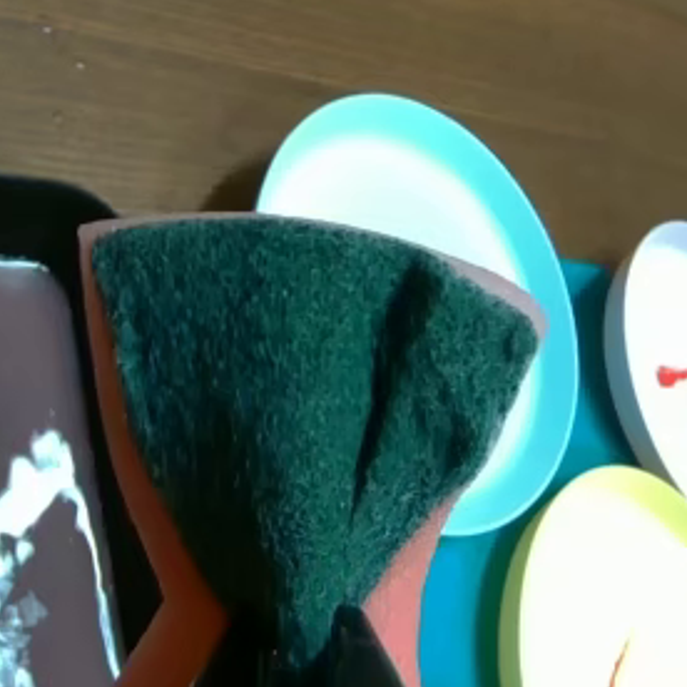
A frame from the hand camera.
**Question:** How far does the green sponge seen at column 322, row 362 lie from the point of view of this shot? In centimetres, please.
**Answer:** 8.3 centimetres.

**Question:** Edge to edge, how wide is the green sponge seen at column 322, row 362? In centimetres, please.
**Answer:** 4.4 centimetres.

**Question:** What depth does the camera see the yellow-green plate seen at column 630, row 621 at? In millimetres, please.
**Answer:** 374 millimetres.

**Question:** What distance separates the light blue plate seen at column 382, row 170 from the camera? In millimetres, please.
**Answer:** 356 millimetres.

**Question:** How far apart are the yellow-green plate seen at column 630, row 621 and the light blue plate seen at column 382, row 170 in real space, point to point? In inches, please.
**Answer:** 9.3 inches.

